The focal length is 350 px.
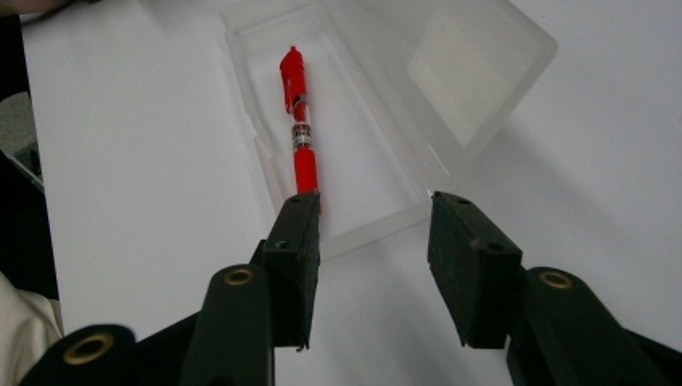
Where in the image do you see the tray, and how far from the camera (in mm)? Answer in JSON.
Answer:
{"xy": [346, 139], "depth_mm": 202}

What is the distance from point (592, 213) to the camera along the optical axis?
158 mm

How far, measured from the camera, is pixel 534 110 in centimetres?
19.2

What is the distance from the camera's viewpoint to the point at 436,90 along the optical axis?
156mm

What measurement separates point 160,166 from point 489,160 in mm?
193

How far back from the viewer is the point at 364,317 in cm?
15.1

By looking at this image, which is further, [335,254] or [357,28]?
[357,28]

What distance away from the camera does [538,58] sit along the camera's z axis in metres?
0.11

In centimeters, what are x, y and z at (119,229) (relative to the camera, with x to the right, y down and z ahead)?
(-12.5, 2.1, 19.7)

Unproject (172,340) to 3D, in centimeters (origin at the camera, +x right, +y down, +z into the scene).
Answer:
(-3.0, 2.7, 6.3)

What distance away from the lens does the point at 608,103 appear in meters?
0.19

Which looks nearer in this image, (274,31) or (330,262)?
(330,262)

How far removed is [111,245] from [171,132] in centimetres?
8.0

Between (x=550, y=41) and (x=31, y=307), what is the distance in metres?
0.40

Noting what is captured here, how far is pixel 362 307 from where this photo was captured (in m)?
0.15

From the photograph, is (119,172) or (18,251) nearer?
(119,172)

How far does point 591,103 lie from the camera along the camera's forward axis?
188 millimetres

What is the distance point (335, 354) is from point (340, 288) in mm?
28
